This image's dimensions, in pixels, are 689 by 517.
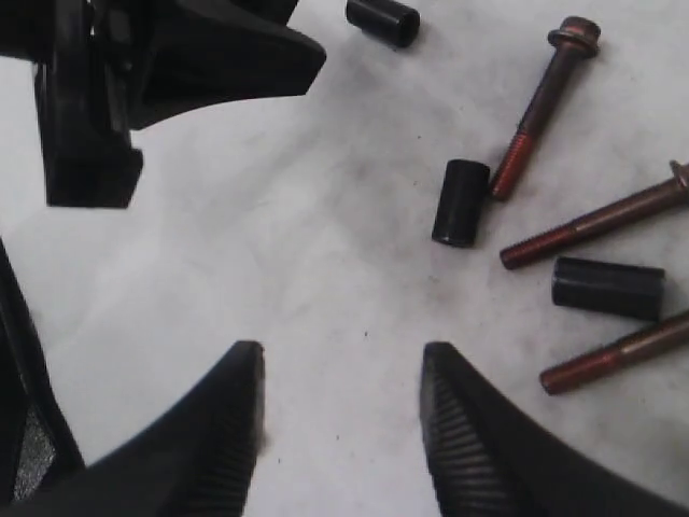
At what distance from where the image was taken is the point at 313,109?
0.275 metres

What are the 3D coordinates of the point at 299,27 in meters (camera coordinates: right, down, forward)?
(-0.025, -0.112, 0.288)

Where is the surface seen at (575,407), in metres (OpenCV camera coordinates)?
(0.084, 0.063, 0.195)

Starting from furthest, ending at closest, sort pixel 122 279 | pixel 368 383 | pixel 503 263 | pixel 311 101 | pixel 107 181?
pixel 122 279, pixel 311 101, pixel 368 383, pixel 503 263, pixel 107 181

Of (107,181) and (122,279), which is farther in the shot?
(122,279)

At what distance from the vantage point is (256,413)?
0.369ft

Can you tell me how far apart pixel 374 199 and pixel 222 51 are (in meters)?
0.105

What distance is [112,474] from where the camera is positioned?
0.068m

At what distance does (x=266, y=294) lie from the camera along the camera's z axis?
26.9 cm

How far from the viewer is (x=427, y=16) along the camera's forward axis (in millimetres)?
252

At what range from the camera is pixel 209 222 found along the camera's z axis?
0.973 ft

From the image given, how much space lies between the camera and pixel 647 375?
0.186 m

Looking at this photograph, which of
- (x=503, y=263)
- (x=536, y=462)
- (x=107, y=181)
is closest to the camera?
(x=536, y=462)

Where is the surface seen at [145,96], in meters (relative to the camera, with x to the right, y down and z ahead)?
(-0.063, -0.043, 0.167)

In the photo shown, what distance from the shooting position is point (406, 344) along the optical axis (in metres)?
0.230

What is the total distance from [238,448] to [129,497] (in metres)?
0.035

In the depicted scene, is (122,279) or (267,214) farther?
(122,279)

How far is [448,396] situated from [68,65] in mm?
117

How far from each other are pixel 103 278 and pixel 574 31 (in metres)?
0.289

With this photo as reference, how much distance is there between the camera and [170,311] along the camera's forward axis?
0.299m

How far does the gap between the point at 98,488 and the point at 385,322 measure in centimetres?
17.8

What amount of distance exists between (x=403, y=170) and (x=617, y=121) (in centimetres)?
8.8

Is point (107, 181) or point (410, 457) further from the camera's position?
point (410, 457)
